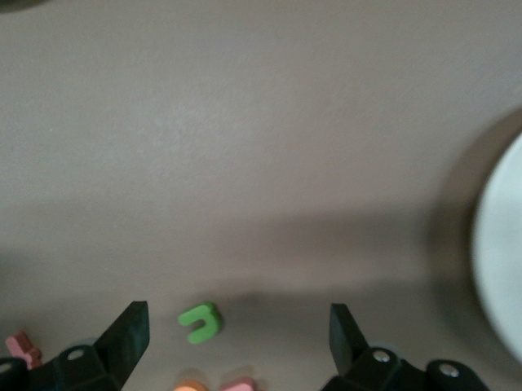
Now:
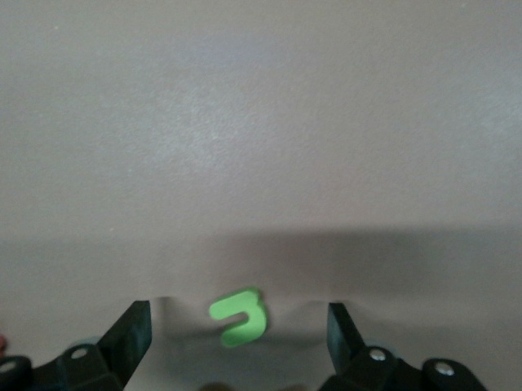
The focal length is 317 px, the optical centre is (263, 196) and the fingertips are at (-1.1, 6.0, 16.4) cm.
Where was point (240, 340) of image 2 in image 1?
[201, 337]
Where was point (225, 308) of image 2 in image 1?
[189, 317]
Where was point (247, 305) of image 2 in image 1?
[204, 315]
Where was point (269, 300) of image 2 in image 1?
[221, 310]
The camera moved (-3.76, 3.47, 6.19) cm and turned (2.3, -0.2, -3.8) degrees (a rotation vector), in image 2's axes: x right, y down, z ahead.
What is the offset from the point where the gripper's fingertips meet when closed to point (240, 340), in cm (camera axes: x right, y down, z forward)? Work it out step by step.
In image 1: (201, 337)
Lens distortion: small
Without the rotation = (201, 337) rotated by (-2.3, 0.2, 3.8) degrees = (191, 348)
Shift in x = 191 − 240 = -49 px
Pixels from centre = 191 − 263 = -72 px
Depth = (focal length × move right − pixels from centre × move ahead) / shift = (317 × (-3.76) − (-72) × 6.19) / (-49) = (-1191.92 − (-445.68)) / (-49) = -746.24 / (-49) = 15.2 cm
Right of the camera = (x − centre x) × depth / focal length = (240 − 263) × 15.2 / 317 = -1.1 cm
Down from the camera = (y − centre y) × depth / focal length = (340 − 196) × 15.2 / 317 = 6.9 cm
From the fingertips = (right, down, depth) − fingertips = (-1.1, 6.9, 15.2) − (-1.1, 6.0, 16.4) = (0.0, 0.9, -1.2) cm
Between the fingers? yes
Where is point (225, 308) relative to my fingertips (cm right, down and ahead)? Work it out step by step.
In image 1: (189, 317)
Lens distortion: small
Without the rotation = (189, 317) rotated by (-2.3, 0.2, 3.8) degrees = (181, 326)
Shift in x = 181 − 225 = -44 px
Pixels from centre = 181 − 263 = -82 px
Depth = (focal length × move right − pixels from centre × move ahead) / shift = (317 × (-3.76) − (-82) × 6.19) / (-44) = (-1191.92 − (-507.58)) / (-44) = -684.34 / (-44) = 15.6 cm
Right of the camera = (x − centre x) × depth / focal length = (225 − 263) × 15.6 / 317 = -1.9 cm
Down from the camera = (y − centre y) × depth / focal length = (308 − 196) × 15.6 / 317 = 5.5 cm
From the fingertips = (right, down, depth) − fingertips = (-1.9, 5.5, 15.6) − (-1.1, 6.0, 16.4) = (-0.8, -0.5, -0.8) cm
Between the fingers? yes
